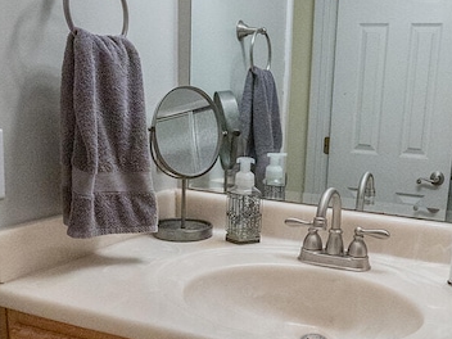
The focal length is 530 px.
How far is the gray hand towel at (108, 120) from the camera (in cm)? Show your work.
Edges: (100, 34), (109, 235)
Real size ~ 35.3 cm
Apparent size = sqrt((109 - 100)**2 + (235 - 34)**2) = 201 px
Depth = focal length * real size / apparent size = 530 * 35.3 / 201 = 93.1 cm
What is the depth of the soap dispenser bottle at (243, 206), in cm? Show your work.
Edges: (243, 157), (243, 244)
Real size ~ 18.7 cm
Apparent size = 244 - 157 = 87 px
Depth = focal length * real size / apparent size = 530 * 18.7 / 87 = 113.9 cm
